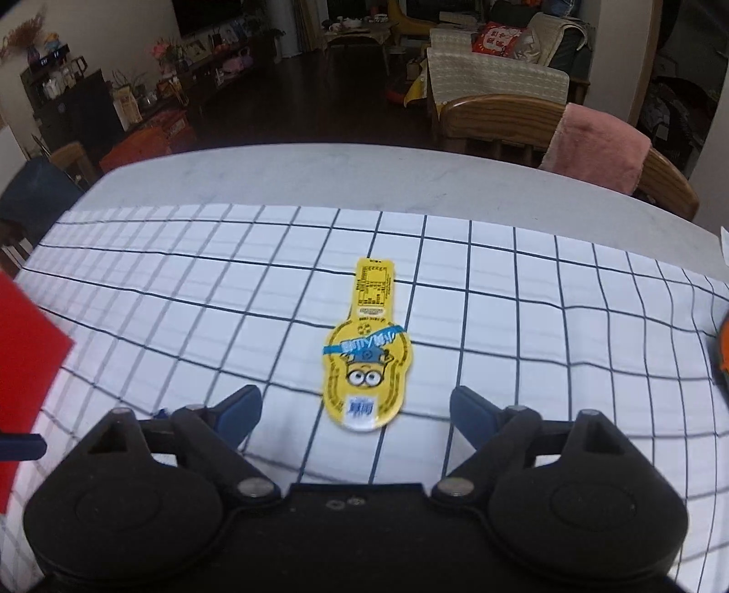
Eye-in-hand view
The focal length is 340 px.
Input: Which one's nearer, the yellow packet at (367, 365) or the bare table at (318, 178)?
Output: The yellow packet is closest.
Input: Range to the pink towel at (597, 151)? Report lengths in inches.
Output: It's 14.2 inches away.
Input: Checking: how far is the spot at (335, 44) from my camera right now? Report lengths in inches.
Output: I'd say 91.7 inches.
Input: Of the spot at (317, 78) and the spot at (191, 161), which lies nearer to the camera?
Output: That's the spot at (191, 161).
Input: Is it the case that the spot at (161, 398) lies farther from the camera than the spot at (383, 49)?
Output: No
